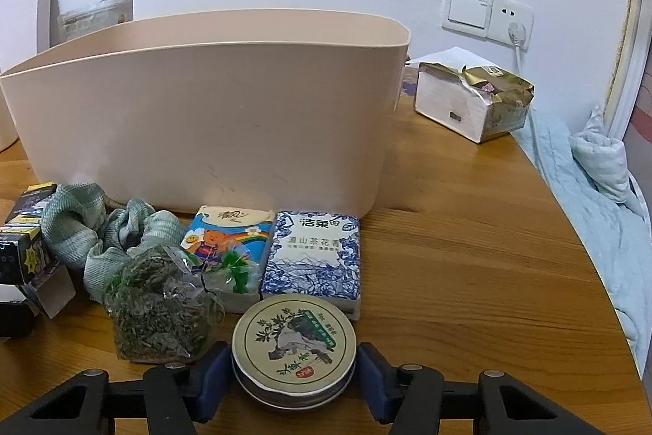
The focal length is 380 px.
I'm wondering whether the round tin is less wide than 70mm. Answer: yep
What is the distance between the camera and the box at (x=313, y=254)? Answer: Close to 190mm.
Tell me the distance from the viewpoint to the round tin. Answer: 130mm.
